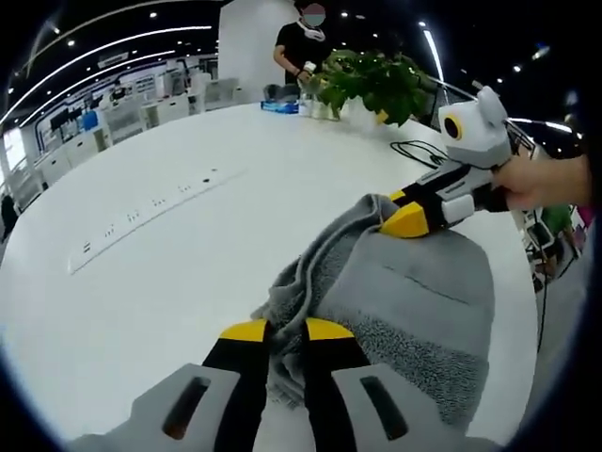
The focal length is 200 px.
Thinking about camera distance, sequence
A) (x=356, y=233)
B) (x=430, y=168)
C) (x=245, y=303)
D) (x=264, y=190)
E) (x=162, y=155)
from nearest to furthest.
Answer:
(x=245, y=303), (x=356, y=233), (x=264, y=190), (x=162, y=155), (x=430, y=168)

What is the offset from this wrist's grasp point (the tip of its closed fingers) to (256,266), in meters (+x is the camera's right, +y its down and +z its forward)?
(-0.030, -0.018, 0.044)

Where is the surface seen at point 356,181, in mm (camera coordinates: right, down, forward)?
(99, -75, 295)

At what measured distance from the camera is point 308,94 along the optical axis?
1.832ft

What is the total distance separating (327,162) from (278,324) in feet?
0.97

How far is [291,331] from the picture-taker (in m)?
0.10

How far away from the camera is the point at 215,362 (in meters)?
0.06

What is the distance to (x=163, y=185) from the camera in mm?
257

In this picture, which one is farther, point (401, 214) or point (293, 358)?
point (401, 214)

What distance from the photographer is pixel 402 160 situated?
1.336ft

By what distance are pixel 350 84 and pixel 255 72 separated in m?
2.61

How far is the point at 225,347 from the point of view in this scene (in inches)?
2.93

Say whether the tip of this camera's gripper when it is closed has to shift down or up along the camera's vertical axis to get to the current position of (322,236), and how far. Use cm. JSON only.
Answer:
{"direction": "up", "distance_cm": 4.5}

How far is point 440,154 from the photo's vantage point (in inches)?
21.23

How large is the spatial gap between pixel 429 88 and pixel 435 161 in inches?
258.15

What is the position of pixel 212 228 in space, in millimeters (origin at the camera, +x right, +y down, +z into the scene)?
(-86, -1, 199)

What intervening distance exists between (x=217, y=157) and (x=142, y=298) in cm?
27.5

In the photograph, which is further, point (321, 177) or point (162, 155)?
point (162, 155)

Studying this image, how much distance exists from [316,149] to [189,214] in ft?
0.92

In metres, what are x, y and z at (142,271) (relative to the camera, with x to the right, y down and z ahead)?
(-0.145, 0.041, 0.149)

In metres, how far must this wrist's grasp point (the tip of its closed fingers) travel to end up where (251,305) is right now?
0.04

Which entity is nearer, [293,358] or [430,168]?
[293,358]

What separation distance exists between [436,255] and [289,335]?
137 millimetres

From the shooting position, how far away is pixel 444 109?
0.13m

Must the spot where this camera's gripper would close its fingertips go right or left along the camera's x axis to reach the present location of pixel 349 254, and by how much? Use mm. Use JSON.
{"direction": "right", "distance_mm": 46}

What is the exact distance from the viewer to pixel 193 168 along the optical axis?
0.30 meters

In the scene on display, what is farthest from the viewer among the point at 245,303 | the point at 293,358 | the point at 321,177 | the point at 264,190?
the point at 321,177
